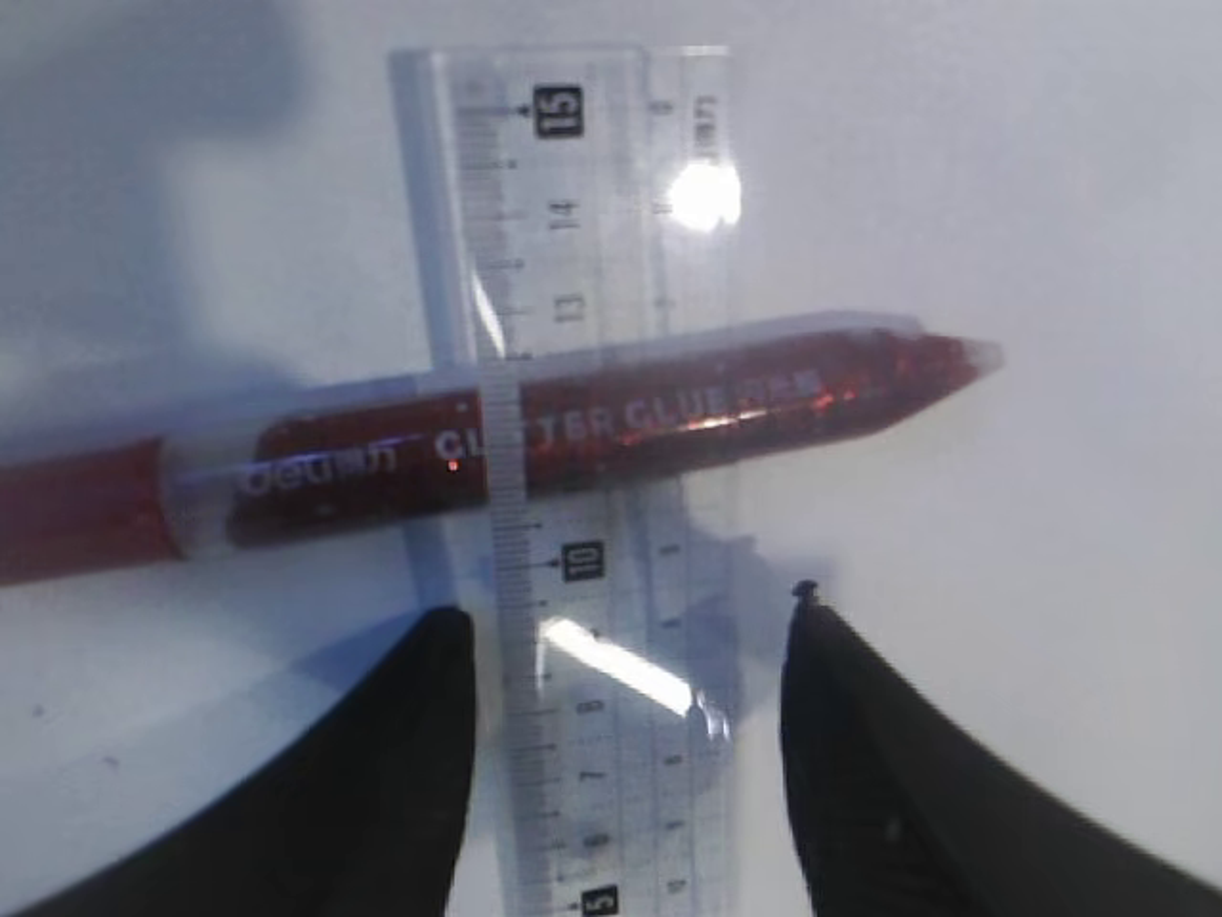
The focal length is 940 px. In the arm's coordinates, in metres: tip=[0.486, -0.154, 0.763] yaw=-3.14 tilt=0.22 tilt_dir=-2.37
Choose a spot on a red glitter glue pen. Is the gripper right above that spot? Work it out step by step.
Red glitter glue pen: at (554, 436)
Where the gripper would land: (629, 674)
Gap right in the image ≈ -0.011 m
Gap up in the image ≈ 0.033 m
Image right, in the arm's axes = (cos(yaw), sin(yaw)) = (cos(-3.14), sin(-3.14)) = (-1.000, -0.002)
Image up, in the arm's axes = (-sin(yaw), cos(yaw)) = (0.002, -1.000)
Move = gap right · image right + gap up · image up = -0.011 · (-1.000, -0.002) + 0.033 · (0.002, -1.000) = (0.011, -0.033) m
Goal = tip + move = (0.486, -0.154) + (0.011, -0.033) = (0.497, -0.187) m
Length of the move = √(0.011² + (-0.033)²) = 0.035 m
Lined up (within 0.02 m)? 0.035 ≥ 0.02, so no
